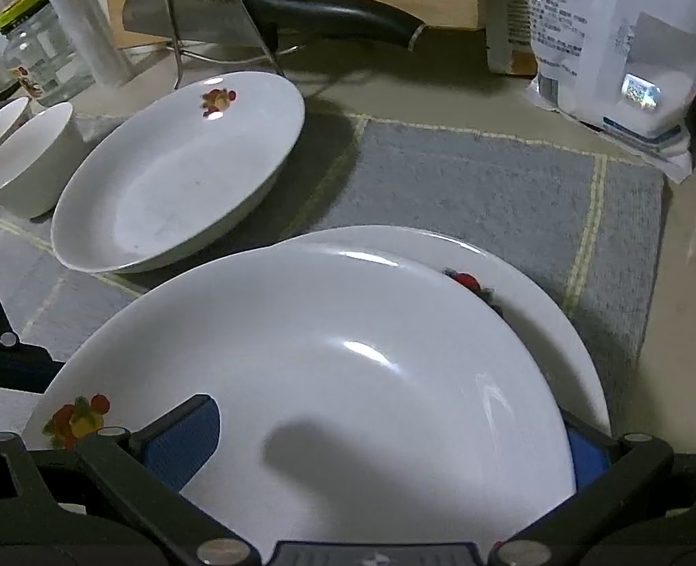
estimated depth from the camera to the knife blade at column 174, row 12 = 0.350 m
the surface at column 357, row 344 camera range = 0.165 m
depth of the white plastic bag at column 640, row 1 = 0.180 m
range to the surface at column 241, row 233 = 0.274 m
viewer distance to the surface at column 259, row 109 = 0.324 m
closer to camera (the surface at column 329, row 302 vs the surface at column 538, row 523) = The surface at column 538, row 523
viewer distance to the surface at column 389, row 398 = 0.154 m
